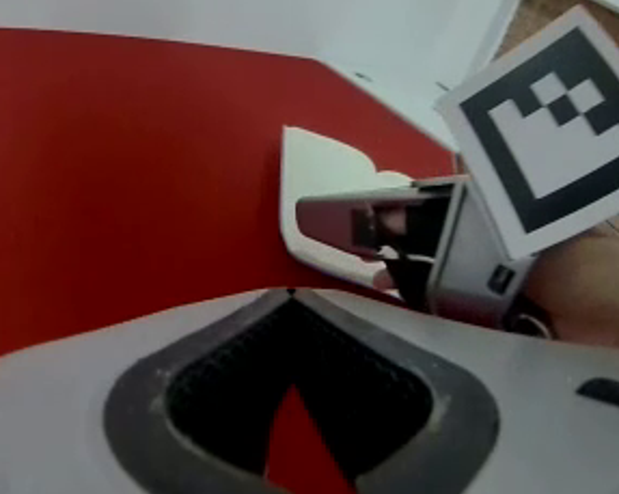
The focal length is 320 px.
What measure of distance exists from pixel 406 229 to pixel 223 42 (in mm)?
662

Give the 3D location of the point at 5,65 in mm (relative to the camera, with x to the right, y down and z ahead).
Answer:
(-398, -199, 275)

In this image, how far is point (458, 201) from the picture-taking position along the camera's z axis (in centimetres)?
11.6

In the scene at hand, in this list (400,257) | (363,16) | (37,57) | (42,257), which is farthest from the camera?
(363,16)

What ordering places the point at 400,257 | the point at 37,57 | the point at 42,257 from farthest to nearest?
the point at 37,57 > the point at 42,257 > the point at 400,257

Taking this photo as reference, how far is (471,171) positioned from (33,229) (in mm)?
286

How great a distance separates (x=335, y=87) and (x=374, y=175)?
37.4cm

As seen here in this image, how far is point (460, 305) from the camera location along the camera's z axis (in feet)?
0.43

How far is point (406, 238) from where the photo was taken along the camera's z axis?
0.16m

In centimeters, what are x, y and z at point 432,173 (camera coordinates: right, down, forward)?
(21.7, -11.9, 54.8)

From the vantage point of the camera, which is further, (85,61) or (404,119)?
(404,119)

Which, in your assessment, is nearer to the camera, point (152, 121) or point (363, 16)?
point (152, 121)

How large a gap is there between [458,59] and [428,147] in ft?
3.21

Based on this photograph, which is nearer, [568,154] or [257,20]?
[568,154]

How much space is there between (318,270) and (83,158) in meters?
0.25

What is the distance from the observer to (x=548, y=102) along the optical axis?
3.25 inches

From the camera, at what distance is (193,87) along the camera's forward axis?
1.418 feet

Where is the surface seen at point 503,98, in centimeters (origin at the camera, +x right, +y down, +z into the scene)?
(6.6, -4.5, 9.2)

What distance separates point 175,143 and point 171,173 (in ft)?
0.17

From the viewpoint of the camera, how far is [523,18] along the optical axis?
3.786 feet

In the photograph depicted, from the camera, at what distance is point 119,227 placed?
0.811ft

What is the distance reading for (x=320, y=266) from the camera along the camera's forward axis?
30.4 centimetres

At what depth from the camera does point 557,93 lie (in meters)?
0.08
